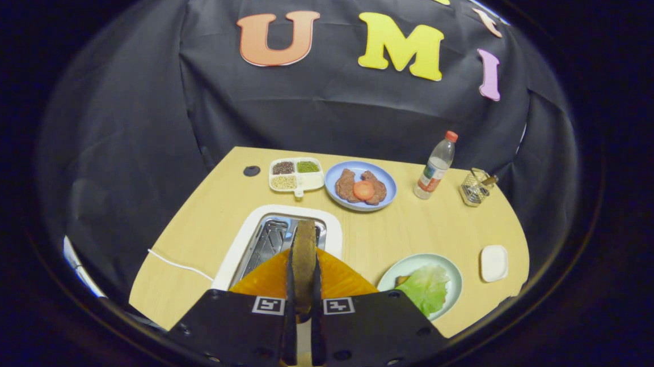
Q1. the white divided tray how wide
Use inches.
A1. ~6.1 inches

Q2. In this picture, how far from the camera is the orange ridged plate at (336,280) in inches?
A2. ~3.5 inches

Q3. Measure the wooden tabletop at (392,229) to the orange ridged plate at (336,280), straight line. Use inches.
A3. ~13.7 inches

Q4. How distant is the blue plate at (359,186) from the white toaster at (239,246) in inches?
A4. ~14.7 inches

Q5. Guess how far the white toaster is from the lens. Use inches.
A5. ~6.5 inches

